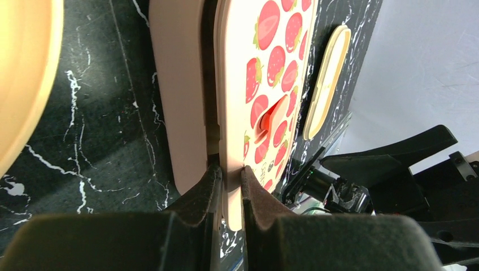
1. Say the depth of the wooden bowl at pixel 22,74. No need to be exact. Don't use digits.
Eight centimetres
2. What left-right shift would put the TCP in line with the wooden bowl at pixel 22,74? No need to be exact. Don't use digits.
Left: seven centimetres
